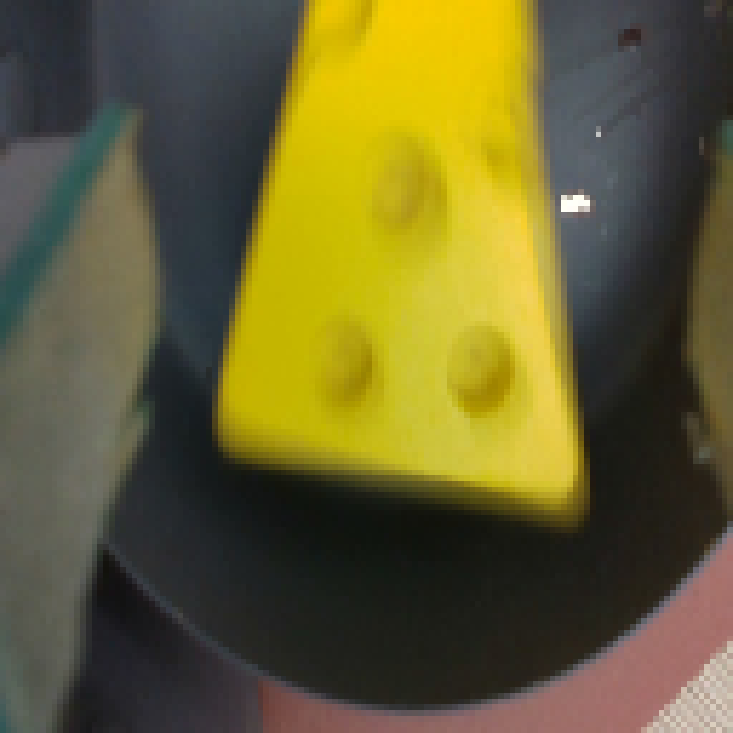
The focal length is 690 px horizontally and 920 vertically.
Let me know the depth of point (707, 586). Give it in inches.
around 9.9 in
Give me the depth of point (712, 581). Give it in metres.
around 0.252 m
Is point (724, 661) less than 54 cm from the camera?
yes
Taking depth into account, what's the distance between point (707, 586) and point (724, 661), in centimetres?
around 2.8 cm
